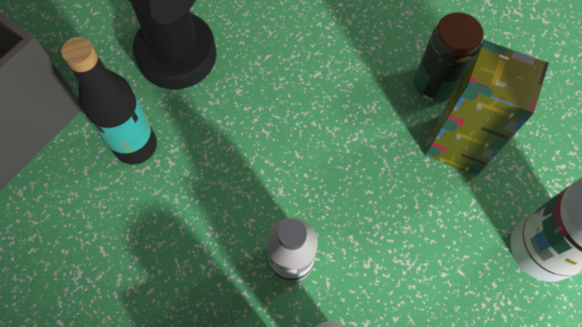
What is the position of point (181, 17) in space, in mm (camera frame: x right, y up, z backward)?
(-137, 183, -704)

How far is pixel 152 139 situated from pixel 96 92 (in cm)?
15.4

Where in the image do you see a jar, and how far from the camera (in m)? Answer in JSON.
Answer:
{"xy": [447, 56], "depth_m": 0.693}

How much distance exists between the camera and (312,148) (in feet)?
2.52

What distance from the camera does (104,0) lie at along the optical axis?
2.808 feet

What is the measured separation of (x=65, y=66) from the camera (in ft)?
2.67

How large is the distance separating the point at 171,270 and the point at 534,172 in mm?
496

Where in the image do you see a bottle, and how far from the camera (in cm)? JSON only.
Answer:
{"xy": [110, 104], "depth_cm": 61.7}

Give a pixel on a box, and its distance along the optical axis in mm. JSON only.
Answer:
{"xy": [487, 107], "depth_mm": 607}

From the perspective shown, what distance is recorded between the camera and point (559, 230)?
59.6 centimetres

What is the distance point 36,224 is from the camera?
72.5 centimetres

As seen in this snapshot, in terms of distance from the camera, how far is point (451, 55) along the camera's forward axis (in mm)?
691

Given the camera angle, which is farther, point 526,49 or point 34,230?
point 526,49

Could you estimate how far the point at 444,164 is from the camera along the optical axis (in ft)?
2.50

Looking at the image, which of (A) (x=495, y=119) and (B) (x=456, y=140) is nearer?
(A) (x=495, y=119)

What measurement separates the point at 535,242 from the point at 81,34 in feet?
2.24

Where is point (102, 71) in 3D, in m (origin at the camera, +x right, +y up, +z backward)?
(-0.196, 0.096, -0.585)

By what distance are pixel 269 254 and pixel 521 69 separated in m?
0.34

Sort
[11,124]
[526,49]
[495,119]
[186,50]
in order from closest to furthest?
[495,119]
[11,124]
[186,50]
[526,49]

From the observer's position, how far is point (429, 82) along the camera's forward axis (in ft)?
2.48
